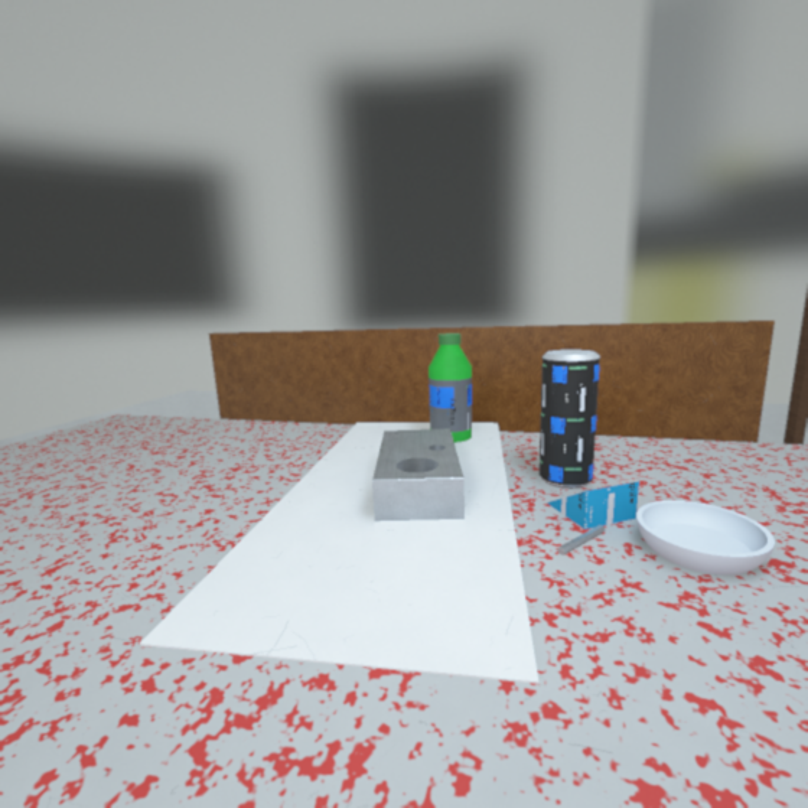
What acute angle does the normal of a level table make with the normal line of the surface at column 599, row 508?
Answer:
~90 deg
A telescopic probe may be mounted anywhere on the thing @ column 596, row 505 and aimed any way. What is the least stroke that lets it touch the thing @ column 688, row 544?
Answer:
~1 cm
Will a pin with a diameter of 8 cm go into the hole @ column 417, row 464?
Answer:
no
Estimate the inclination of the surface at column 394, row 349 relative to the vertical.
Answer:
~0 deg
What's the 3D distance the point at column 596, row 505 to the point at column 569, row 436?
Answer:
~8 cm
